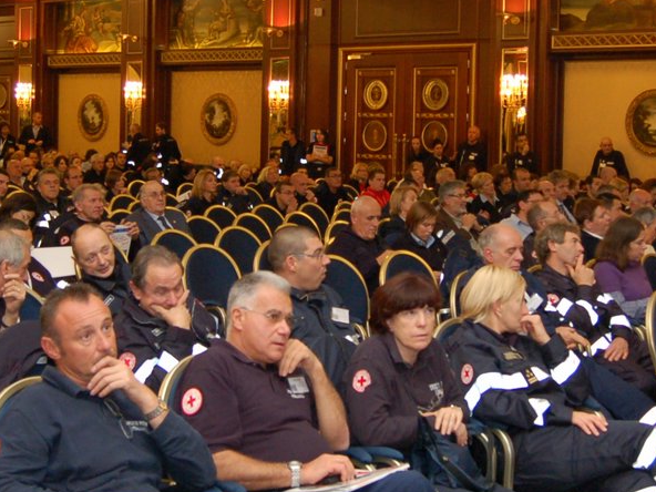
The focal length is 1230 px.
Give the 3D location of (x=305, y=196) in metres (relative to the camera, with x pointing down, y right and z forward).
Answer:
(-0.52, -0.24, 12.75)

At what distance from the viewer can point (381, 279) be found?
752cm

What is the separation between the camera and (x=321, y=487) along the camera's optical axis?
3627mm

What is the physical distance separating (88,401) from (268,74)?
17051mm

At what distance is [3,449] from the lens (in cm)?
332

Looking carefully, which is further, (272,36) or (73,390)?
(272,36)

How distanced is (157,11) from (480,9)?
647cm

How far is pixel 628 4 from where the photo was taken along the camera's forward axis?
54.6 ft

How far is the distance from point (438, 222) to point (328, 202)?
19.3 feet

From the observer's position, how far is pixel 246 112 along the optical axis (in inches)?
833

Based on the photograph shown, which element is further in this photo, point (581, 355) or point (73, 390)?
point (581, 355)

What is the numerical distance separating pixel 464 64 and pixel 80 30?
8.54 meters

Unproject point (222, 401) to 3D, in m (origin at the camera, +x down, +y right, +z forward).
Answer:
(0.48, -0.33, 3.85)

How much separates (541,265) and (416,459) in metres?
2.11

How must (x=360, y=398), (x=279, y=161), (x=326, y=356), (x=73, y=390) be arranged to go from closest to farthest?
(x=73, y=390) < (x=360, y=398) < (x=326, y=356) < (x=279, y=161)

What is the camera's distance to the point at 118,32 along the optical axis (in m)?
22.6

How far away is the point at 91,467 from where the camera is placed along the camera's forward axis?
3391mm

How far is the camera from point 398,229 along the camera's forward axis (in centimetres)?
855

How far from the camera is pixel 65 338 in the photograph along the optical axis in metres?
3.43

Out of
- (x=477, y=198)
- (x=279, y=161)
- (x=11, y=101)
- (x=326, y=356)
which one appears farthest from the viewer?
(x=11, y=101)

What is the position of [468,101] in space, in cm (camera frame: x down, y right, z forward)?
(-215, 208, 1811)

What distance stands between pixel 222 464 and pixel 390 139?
50.6 ft

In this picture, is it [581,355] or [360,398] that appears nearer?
[360,398]
